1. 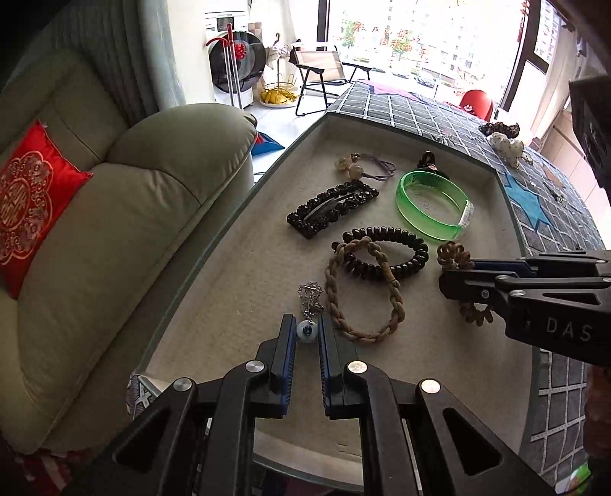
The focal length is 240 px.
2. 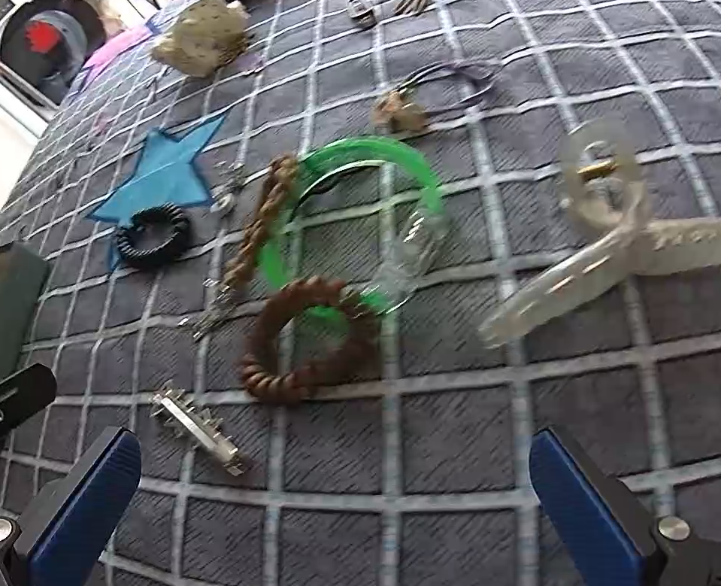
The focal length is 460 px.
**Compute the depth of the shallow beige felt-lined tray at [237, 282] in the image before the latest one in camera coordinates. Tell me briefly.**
Around 142 millimeters.

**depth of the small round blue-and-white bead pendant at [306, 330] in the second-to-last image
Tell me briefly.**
Looks like 123 millimeters.

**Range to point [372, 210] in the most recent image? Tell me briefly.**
192 millimeters.

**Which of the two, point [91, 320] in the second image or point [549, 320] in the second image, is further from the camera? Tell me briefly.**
Point [91, 320] in the second image is the more distant one.

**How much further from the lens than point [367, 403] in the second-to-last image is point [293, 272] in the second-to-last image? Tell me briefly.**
86 millimeters more distance.

